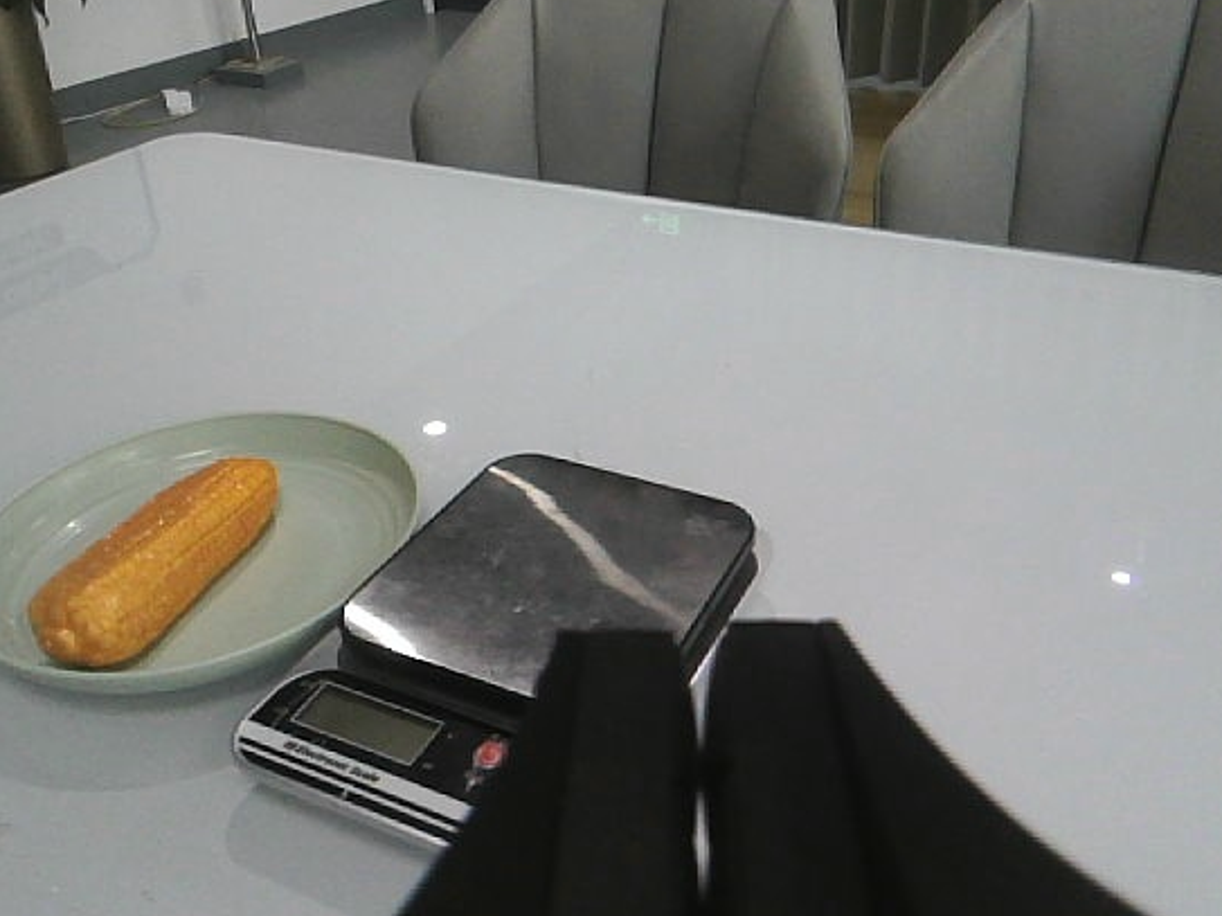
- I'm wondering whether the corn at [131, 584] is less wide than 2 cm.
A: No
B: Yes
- A
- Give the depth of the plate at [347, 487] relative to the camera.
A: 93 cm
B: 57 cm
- B
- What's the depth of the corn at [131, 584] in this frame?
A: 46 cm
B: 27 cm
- A
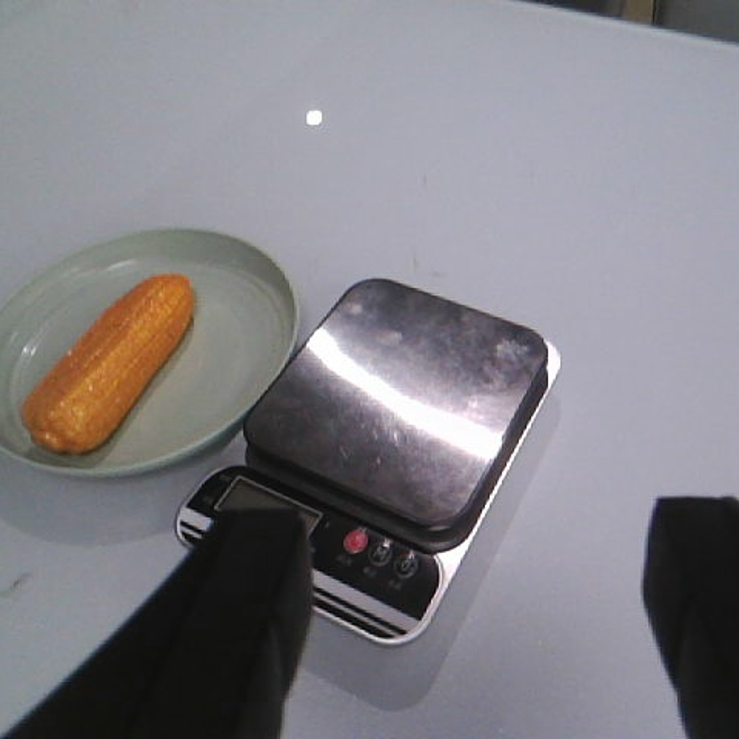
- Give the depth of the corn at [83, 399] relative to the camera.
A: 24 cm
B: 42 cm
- B
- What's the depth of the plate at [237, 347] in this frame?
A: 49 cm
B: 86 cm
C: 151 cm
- A
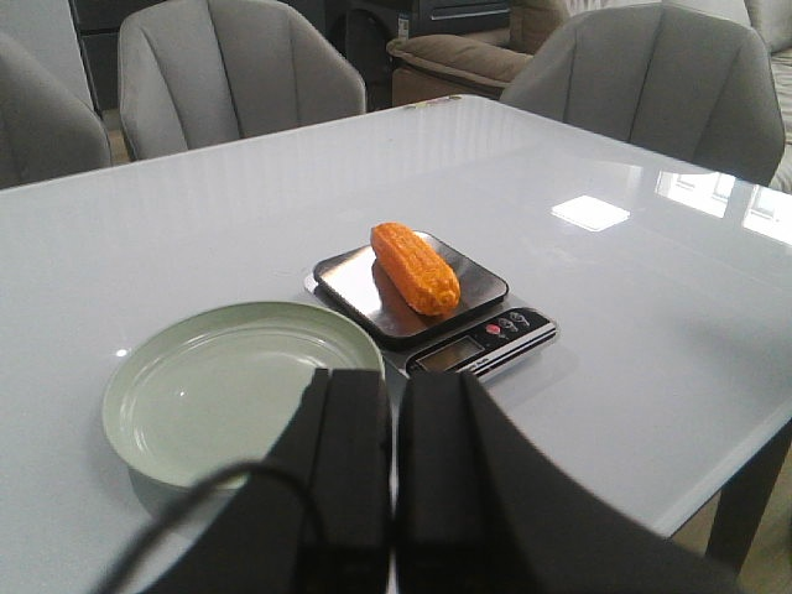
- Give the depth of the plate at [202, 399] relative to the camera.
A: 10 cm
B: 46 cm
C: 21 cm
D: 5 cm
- B
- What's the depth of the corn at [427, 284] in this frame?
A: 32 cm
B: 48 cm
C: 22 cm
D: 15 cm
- B
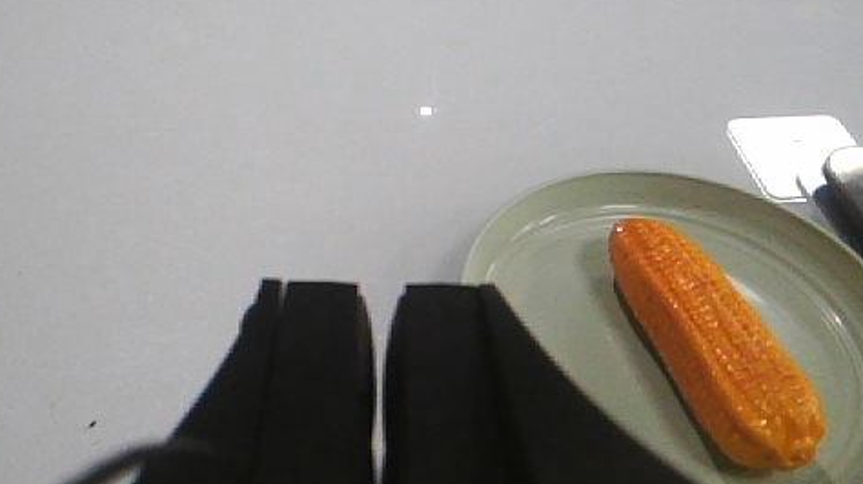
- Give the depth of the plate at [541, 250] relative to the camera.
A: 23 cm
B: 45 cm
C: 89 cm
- B
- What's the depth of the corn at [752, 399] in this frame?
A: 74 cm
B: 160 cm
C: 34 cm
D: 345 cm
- C
